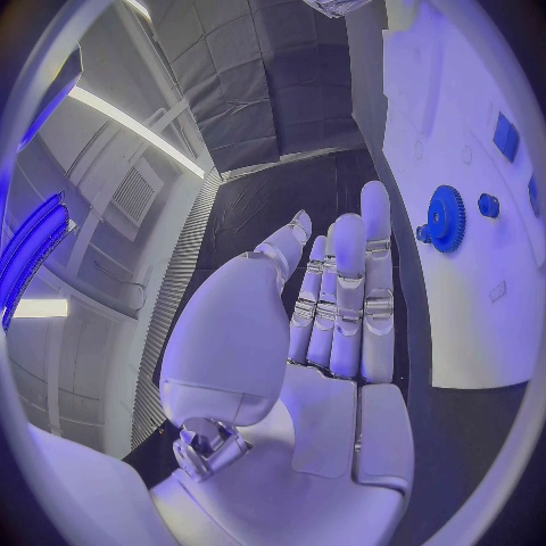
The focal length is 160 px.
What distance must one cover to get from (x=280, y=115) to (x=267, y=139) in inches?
7.56

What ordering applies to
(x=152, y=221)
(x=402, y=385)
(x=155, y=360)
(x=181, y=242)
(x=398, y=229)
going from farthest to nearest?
1. (x=152, y=221)
2. (x=181, y=242)
3. (x=155, y=360)
4. (x=402, y=385)
5. (x=398, y=229)

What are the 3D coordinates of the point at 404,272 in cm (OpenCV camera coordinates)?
(23.0, -0.2, 22.2)

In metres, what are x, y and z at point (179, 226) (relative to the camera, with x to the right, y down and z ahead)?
(-1.106, -0.427, 1.525)

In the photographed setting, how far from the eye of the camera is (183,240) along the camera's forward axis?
136.9cm

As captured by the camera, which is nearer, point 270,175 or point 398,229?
point 398,229

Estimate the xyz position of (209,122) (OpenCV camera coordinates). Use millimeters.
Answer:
(-559, -1022, 992)

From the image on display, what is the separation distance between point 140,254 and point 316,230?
203.3 cm

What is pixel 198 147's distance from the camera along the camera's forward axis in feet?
7.159

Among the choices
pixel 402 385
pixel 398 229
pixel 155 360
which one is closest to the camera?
pixel 398 229

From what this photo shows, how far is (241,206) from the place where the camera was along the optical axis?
46.72 inches

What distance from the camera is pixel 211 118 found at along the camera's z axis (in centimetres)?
97.0

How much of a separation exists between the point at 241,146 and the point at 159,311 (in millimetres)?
1344

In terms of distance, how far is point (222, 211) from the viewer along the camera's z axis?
1.280 m

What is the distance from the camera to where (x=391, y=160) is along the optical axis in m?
0.227

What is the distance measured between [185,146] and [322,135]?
2.494 meters

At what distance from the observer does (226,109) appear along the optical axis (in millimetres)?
908

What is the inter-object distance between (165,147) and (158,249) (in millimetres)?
922

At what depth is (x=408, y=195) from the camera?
18.5cm

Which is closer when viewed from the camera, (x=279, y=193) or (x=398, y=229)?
(x=398, y=229)

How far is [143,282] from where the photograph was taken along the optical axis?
131.3 cm

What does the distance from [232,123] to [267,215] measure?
2.375ft

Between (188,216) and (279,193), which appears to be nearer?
(279,193)
